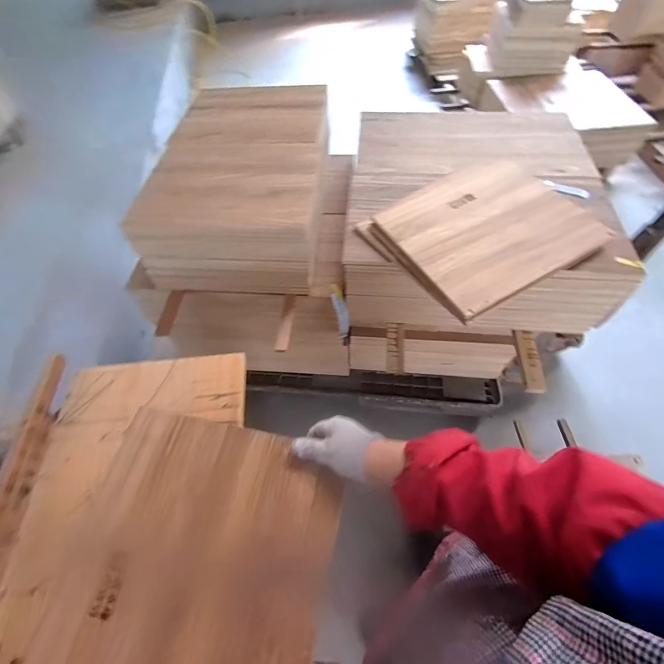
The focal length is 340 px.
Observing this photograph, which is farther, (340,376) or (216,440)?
(340,376)

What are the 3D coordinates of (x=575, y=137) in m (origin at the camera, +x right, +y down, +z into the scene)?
(0.661, -0.528, 0.925)

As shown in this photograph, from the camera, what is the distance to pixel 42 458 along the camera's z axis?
0.554 metres

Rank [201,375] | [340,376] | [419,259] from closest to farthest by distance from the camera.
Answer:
1. [201,375]
2. [419,259]
3. [340,376]

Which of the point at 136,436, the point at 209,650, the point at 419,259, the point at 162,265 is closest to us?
the point at 209,650

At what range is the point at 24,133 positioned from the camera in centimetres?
172.4

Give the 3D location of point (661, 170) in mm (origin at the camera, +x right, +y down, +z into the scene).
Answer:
(1892, -925, 1959)

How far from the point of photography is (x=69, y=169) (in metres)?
1.717

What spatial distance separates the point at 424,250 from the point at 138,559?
0.711m

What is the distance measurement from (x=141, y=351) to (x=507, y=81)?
2387mm

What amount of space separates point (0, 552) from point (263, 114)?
1057 mm

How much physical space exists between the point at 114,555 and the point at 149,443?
14.0 centimetres

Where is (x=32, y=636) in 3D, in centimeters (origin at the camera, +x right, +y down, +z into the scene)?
(-37.1, 37.7, 42.3)

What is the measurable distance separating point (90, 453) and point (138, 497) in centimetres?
14.1

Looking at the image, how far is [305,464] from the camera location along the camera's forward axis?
0.460 meters

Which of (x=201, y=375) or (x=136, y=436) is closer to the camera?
(x=136, y=436)

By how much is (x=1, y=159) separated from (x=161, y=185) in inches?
57.07

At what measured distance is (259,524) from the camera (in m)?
0.434

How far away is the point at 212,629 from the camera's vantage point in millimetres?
395

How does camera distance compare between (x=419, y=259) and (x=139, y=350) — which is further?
(x=139, y=350)

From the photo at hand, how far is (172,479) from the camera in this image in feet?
1.545

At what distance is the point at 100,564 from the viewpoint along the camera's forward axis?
17.43 inches

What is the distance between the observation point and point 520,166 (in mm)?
922
